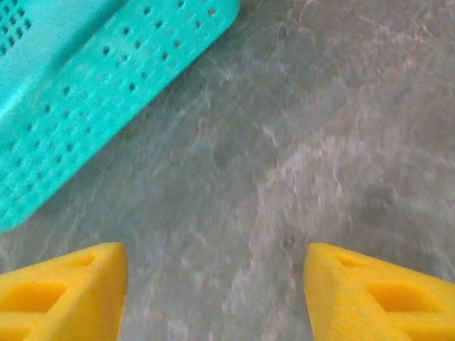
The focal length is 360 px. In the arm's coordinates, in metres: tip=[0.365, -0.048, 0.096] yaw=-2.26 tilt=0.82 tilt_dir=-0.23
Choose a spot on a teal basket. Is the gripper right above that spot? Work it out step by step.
Teal basket: pixel (60, 14)
Where the gripper would land: (292, 243)
Gap right in the image ≈ -0.033 m
Gap up in the image ≈ 0.065 m
Image right, in the arm's axes = (cos(yaw), sin(yaw)) = (cos(-2.26), sin(-2.26)) = (-0.636, -0.772)
Image up, in the arm's axes = (-sin(yaw), cos(yaw)) = (0.772, -0.636)
Move = gap right · image right + gap up · image up = -0.033 · (-0.636, -0.772) + 0.065 · (0.772, -0.636) = (0.071, -0.016) m
Target = tip + move = (0.365, -0.048) + (0.071, -0.016) = (0.436, -0.064) m
Length of the move = √(0.071² + (-0.016)²) = 0.073 m
Lined up (within 0.02 m)? 0.073 ≥ 0.02, so no
